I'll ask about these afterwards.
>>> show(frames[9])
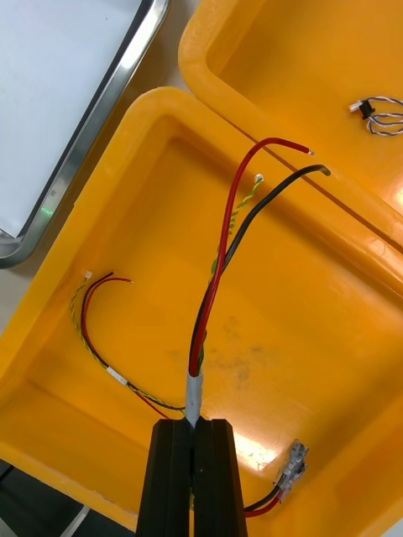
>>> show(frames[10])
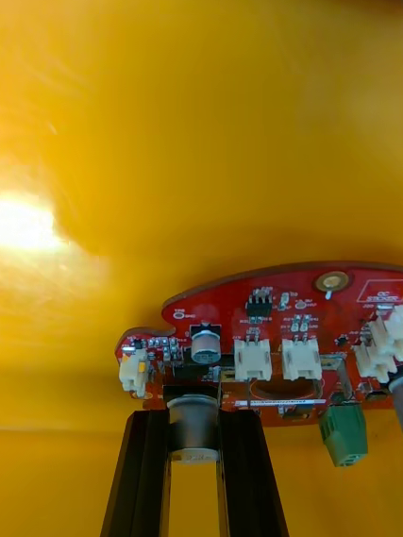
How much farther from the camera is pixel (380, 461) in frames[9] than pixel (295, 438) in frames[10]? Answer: 5.5 in.
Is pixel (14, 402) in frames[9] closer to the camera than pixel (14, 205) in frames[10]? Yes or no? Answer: No.
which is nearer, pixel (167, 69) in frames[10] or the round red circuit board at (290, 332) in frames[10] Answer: Pixel (167, 69) in frames[10].
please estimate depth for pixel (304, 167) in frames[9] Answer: Approx. 7.5 in.
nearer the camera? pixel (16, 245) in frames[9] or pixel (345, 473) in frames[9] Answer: Pixel (16, 245) in frames[9].
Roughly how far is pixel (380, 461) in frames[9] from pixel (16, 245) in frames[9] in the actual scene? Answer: Approx. 14.2 in.
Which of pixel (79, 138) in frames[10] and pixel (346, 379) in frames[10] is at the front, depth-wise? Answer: Pixel (79, 138) in frames[10].
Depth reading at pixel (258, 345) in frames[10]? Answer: Approx. 3.7 in.
